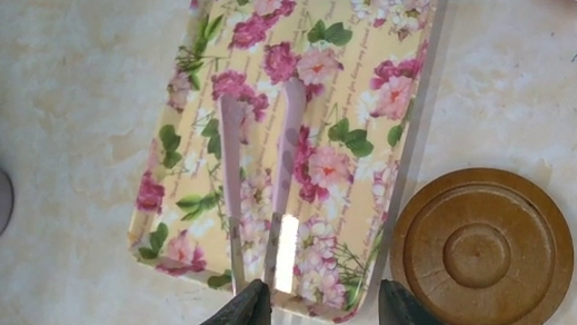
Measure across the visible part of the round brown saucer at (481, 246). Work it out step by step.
True size ~ 10.8 cm
Edge pixels: (418, 192), (555, 310)
Size in pixels = sqrt((555 - 418)**2 + (310 - 192)**2) = 181 px
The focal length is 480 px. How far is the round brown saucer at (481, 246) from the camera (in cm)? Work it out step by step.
Depth = focal length * true size / size in pixels = 480 * 10.8 / 181 = 28.6 cm
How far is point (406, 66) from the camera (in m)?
0.338
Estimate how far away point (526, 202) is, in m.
0.289
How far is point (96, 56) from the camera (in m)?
0.467
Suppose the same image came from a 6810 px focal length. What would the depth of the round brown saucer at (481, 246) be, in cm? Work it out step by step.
Depth = focal length * true size / size in pixels = 6810 * 10.8 / 181 = 406.3 cm
